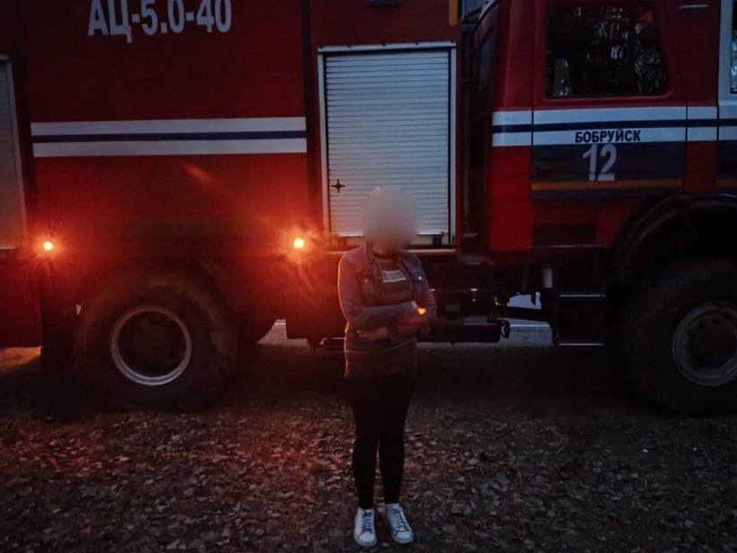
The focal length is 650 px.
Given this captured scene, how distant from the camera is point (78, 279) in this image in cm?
514

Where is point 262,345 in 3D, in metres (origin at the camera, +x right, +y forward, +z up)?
(-1.23, 7.46, -0.80)

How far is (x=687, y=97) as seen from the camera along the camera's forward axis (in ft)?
15.9

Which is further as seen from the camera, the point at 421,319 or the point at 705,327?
the point at 705,327

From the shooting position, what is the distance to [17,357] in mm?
7011

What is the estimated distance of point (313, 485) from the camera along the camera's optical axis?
3.99 meters

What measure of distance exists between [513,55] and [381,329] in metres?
2.76

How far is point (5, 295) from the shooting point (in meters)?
5.02

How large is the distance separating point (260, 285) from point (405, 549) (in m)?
2.47

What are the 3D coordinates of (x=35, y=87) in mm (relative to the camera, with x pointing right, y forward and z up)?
(-2526, 4891, 1436)

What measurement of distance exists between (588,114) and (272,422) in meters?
3.37

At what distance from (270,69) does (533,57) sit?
1.98 metres

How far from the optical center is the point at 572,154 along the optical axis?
4875mm

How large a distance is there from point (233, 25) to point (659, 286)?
378 cm

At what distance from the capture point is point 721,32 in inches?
190

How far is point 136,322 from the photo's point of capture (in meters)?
5.21

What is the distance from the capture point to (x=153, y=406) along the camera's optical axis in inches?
204

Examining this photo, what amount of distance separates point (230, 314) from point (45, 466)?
1680mm

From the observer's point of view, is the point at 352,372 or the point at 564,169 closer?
the point at 352,372

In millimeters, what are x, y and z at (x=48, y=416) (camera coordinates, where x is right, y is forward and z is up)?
(-2557, 5141, -1121)
